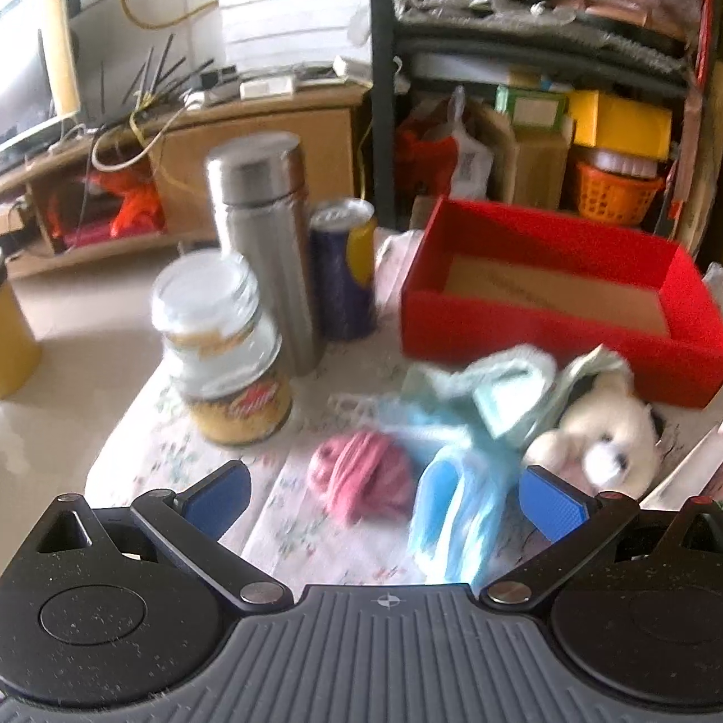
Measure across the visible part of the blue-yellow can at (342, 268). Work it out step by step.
True span ≈ 11.8 cm
Edges: (342, 200), (342, 341)
Span in the image = 341 - 200 = 141 px
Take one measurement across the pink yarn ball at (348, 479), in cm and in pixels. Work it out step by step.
True span ≈ 6.4 cm
Edges: (308, 485), (413, 470)
Span in the image = √((413 - 308)² + (485 - 470)²) = 106 px
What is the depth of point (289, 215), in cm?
24.5
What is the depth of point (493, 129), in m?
0.710
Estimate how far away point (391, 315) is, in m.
0.391
